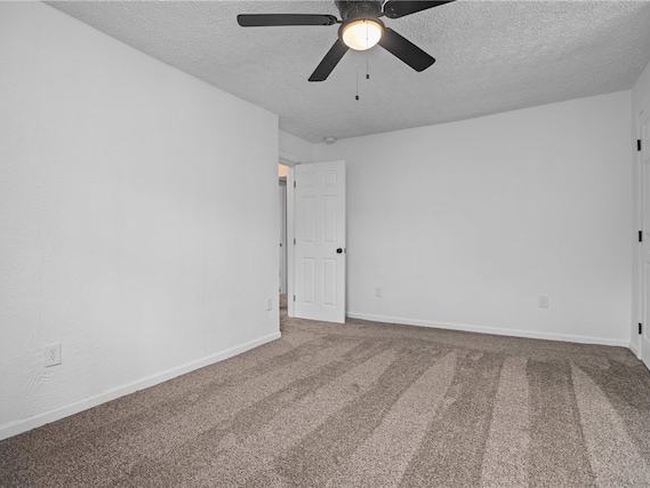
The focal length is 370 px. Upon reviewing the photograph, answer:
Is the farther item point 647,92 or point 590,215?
point 590,215

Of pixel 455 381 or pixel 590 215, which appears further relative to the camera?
pixel 590 215

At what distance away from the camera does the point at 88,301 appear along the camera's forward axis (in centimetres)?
231

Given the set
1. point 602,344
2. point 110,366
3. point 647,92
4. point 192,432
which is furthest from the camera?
point 602,344

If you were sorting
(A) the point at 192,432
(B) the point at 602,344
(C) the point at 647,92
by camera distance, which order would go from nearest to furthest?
(A) the point at 192,432 → (C) the point at 647,92 → (B) the point at 602,344

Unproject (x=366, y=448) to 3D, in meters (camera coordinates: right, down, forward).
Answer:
(0.20, 1.01, 1.84)

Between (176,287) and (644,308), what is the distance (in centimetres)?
379

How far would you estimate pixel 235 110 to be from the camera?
348 cm

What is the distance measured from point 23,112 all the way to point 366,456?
8.32 ft

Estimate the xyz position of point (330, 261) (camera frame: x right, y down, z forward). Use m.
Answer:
(0.07, 0.22, 4.74)

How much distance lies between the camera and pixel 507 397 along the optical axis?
2.45 metres

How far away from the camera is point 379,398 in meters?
2.44

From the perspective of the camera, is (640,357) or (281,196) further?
(281,196)

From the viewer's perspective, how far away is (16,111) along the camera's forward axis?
6.53 feet

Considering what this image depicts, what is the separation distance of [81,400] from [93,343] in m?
0.34

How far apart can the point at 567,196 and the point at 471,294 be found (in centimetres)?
139

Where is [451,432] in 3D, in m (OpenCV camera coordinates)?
(0.67, 1.00, 2.00)

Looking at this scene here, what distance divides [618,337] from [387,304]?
2.31m

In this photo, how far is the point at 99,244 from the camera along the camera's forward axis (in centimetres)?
238

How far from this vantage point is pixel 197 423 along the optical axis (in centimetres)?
210

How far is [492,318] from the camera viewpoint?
163 inches

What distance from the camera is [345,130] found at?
4661 mm

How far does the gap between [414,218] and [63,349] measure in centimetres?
369
